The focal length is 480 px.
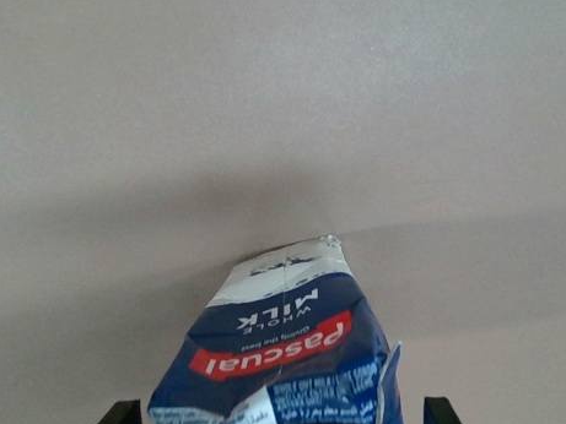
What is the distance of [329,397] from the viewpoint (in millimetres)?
122

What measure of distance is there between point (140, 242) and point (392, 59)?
201 mm

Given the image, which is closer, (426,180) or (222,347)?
(222,347)

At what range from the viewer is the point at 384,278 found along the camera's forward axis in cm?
32.3

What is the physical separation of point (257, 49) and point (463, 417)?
299mm

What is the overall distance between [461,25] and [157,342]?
290 mm

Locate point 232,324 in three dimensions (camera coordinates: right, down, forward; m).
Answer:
(-0.020, 0.044, 0.186)

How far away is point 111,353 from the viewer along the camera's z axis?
1.108ft

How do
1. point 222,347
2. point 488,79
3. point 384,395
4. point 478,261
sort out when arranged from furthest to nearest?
point 478,261 > point 488,79 > point 222,347 > point 384,395

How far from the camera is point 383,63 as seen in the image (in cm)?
29.7

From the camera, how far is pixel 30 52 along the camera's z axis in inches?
11.91

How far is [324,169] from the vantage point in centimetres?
31.0

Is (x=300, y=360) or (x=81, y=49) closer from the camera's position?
(x=300, y=360)

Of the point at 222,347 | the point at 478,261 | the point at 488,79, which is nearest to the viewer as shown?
the point at 222,347

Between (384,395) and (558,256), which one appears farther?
(558,256)

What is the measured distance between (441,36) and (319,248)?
0.501 feet

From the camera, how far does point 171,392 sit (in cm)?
13.6

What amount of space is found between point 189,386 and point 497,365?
0.275m

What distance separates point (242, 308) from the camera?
0.203m

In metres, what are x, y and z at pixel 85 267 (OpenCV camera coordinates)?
(-0.133, 0.038, 0.327)

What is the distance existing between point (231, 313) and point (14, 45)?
0.738ft

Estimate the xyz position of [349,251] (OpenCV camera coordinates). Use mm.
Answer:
(45, 27, 320)

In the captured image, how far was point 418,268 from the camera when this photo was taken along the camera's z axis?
12.63 inches
